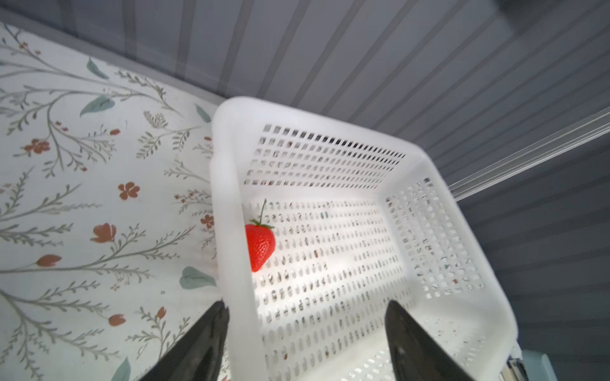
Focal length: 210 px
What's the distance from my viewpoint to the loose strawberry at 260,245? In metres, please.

Estimated at 0.199 metres.

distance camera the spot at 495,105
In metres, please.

It's roughly 0.413 metres from the lens.

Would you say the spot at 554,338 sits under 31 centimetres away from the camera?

No.

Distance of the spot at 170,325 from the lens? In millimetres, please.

Estimated at 172 millimetres.

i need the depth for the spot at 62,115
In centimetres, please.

19.5 centimetres, roughly.

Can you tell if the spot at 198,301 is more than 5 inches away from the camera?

Yes.

